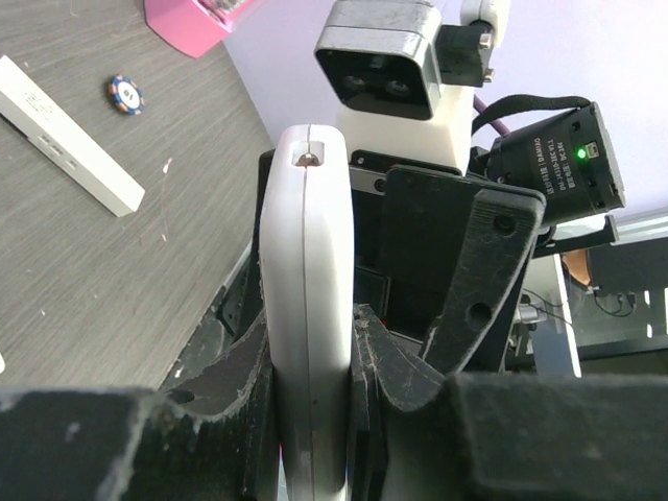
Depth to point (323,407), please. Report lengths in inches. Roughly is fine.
4

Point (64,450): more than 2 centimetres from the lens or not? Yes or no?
Yes

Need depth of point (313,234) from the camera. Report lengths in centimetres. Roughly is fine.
7

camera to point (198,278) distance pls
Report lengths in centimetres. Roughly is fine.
52

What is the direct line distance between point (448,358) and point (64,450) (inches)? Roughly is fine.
6

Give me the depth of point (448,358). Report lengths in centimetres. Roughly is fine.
16

